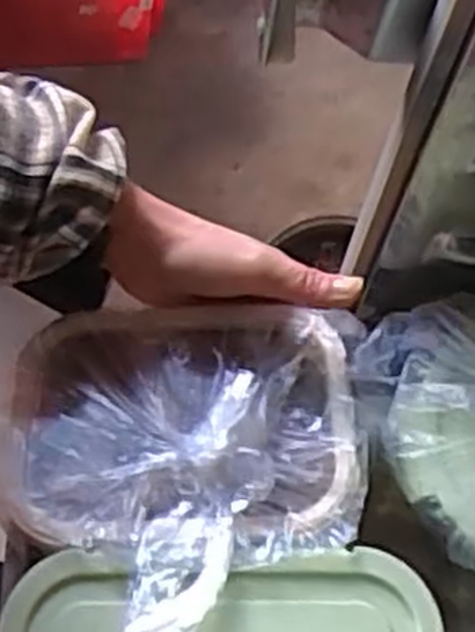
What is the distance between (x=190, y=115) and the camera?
1752mm

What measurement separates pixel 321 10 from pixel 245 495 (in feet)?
0.708

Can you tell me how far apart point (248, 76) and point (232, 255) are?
1.198 meters

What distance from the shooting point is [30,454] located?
1.546 feet

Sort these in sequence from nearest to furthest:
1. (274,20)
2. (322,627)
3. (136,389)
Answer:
(274,20) < (322,627) < (136,389)

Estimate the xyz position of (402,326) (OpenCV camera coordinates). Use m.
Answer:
(0.084, 0.005, 0.510)

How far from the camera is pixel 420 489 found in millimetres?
466

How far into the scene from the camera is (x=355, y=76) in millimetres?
1461

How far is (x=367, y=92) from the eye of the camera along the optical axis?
147.2cm

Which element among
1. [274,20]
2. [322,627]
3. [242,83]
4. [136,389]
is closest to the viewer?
[274,20]

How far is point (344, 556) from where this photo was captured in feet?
1.487

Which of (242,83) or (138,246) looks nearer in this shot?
(138,246)

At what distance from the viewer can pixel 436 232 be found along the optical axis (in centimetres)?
47.3

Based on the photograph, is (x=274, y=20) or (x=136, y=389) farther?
(x=136, y=389)

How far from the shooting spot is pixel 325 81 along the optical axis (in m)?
1.502

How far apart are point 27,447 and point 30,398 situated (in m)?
0.031

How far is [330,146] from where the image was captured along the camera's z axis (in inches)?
62.71

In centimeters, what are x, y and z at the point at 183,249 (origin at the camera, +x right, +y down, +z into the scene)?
(-2.6, -3.2, 47.6)

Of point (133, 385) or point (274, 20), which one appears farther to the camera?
point (133, 385)

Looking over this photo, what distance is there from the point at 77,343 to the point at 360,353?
14.6 cm

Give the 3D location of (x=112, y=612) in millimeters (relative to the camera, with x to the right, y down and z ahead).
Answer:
(-54, 128, 444)

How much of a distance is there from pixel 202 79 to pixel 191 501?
1318 mm
